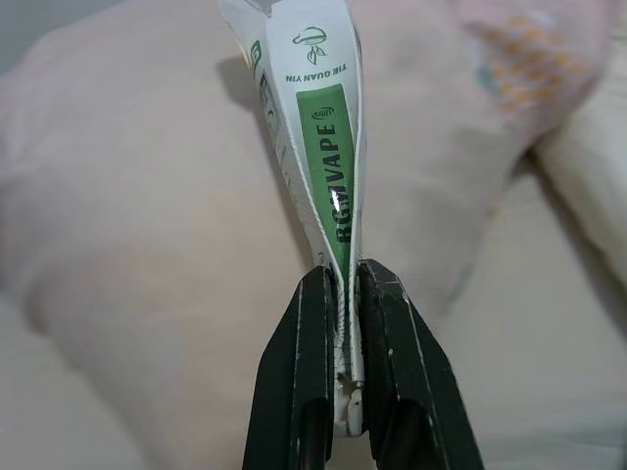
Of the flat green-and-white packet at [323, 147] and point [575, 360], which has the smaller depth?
The flat green-and-white packet at [323, 147]
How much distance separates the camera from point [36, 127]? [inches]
7.5 in
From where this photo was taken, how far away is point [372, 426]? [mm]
77 mm
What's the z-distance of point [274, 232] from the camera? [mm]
141 mm
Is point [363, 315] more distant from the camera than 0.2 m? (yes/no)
No
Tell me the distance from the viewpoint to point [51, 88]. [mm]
208 mm
